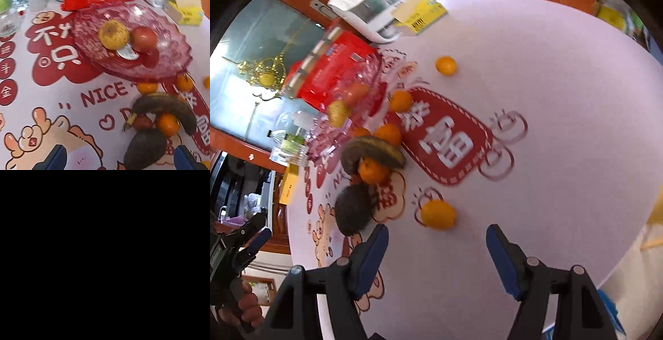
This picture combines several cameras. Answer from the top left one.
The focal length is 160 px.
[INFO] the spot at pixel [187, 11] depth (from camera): 479 mm.
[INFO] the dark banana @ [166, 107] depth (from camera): 249 mm.
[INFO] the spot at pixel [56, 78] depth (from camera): 314 mm.
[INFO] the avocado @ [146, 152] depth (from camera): 210 mm.
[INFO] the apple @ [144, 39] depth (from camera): 329 mm.
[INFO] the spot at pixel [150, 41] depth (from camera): 329 mm.
